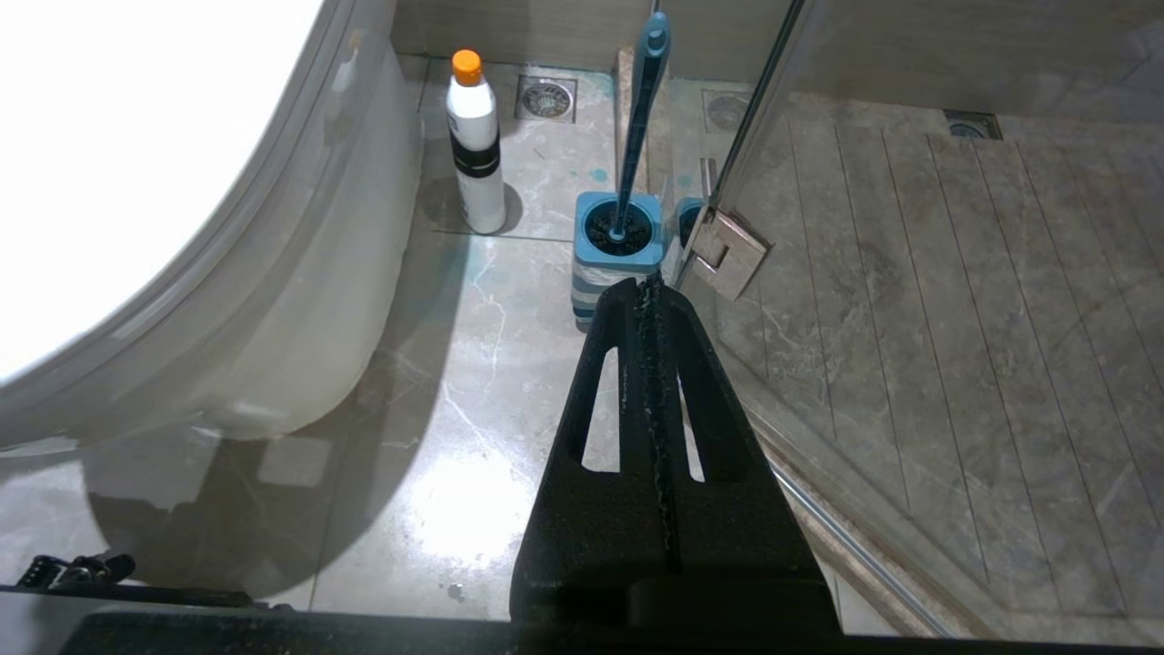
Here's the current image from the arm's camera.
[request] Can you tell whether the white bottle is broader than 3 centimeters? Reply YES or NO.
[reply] YES
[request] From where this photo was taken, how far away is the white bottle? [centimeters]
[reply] 64.5 centimeters
